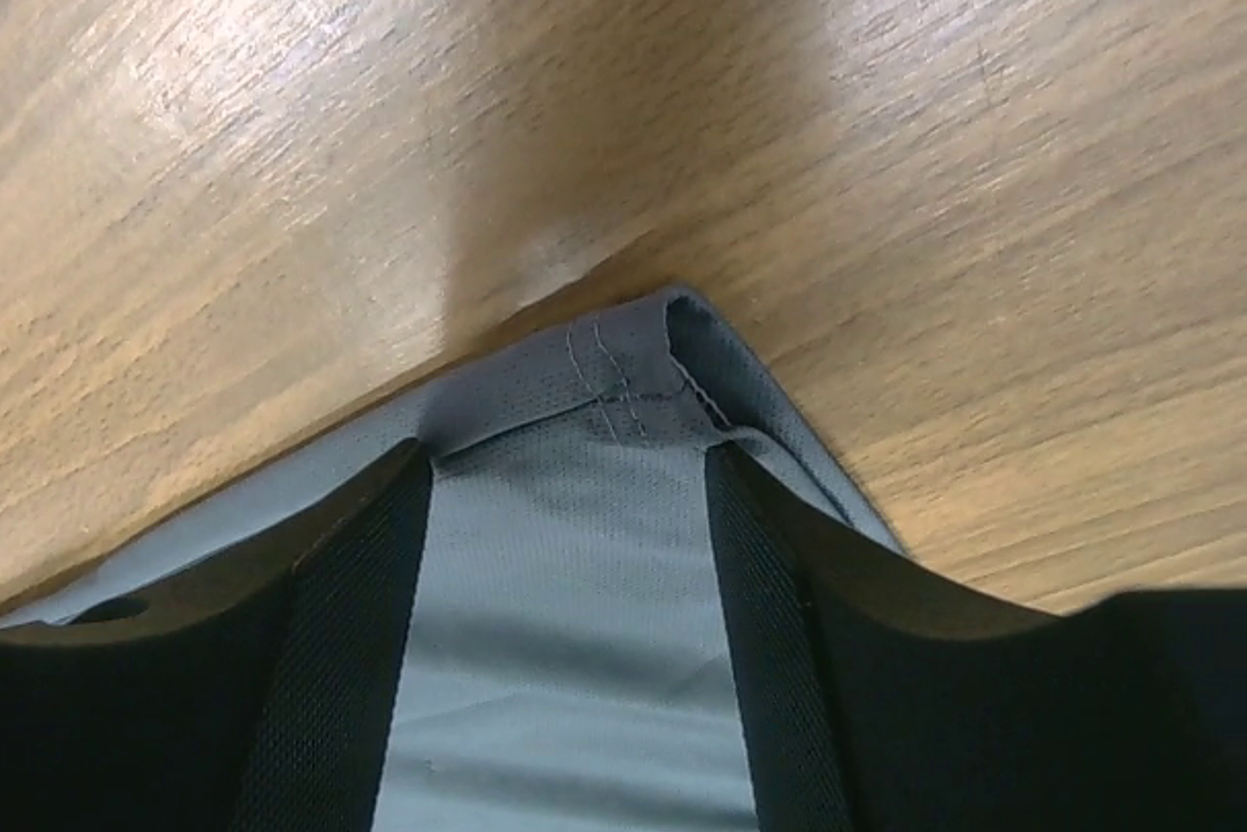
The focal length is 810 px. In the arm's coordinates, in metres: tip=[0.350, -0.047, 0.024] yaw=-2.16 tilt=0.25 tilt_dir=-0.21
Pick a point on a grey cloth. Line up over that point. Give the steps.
Grey cloth: at (570, 693)
Going straight down, the gripper lands at: (565, 440)
Gap right in the image ≈ -0.001 m
Gap up in the image ≈ -0.093 m
Image right, in the arm's axes = (cos(yaw), sin(yaw)) = (cos(-2.16), sin(-2.16)) = (-0.556, -0.831)
Image up, in the arm's axes = (-sin(yaw), cos(yaw)) = (0.831, -0.556)
Move = gap right × image right + gap up × image up = -0.001 × (-0.556, -0.831) + (-0.093) × (0.831, -0.556) = (-0.077, 0.053) m
Target = tip + move = (0.350, -0.047) + (-0.077, 0.053) = (0.273, 0.006) m
Distance to move = √((-0.077)² + 0.053²) = 0.093 m
Lined up to begin with (within 0.02 m)? 0.093 ≥ 0.02, so no
